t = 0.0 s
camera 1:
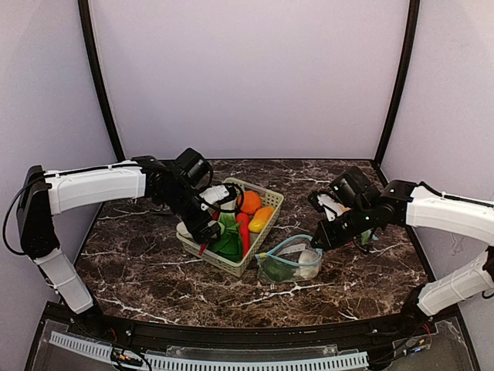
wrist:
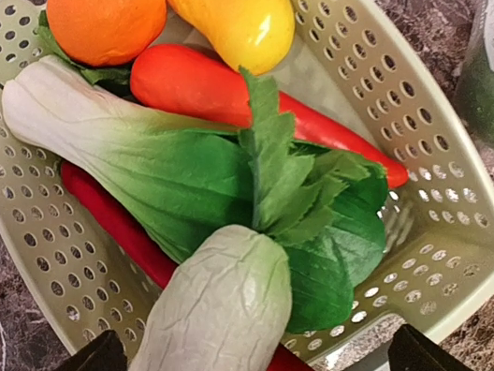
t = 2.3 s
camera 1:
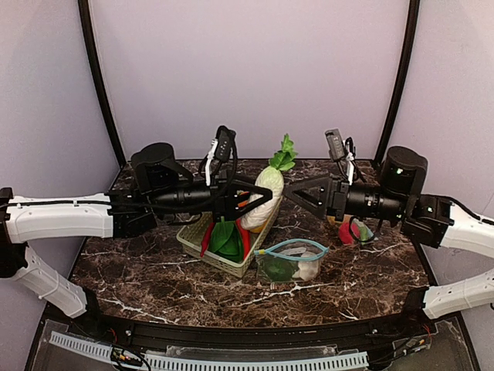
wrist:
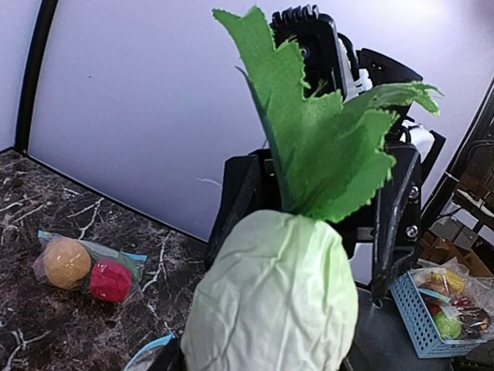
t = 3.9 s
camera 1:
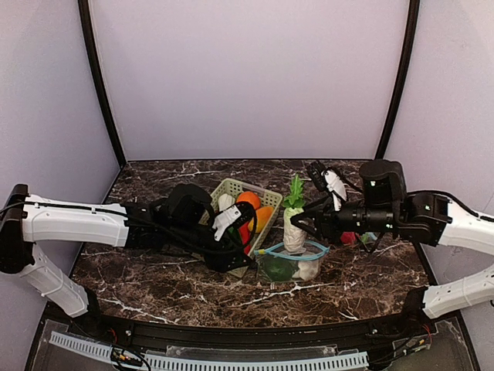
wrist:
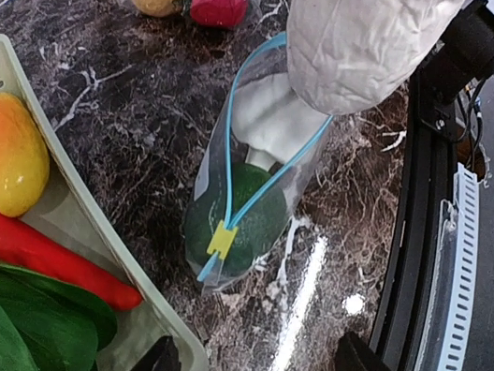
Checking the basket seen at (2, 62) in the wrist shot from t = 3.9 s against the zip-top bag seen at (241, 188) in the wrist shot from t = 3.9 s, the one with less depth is the zip-top bag.
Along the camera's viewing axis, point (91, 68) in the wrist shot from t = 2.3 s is 65.1 centimetres out.
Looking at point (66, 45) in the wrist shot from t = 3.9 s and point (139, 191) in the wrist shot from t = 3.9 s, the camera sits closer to point (139, 191) in the wrist shot from t = 3.9 s.
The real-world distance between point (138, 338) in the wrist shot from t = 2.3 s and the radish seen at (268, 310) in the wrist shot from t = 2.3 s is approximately 43.2 centimetres.
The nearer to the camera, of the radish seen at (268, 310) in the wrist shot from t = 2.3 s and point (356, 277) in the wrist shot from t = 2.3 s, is the radish seen at (268, 310) in the wrist shot from t = 2.3 s.
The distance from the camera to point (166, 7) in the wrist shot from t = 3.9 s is 31.5 centimetres.
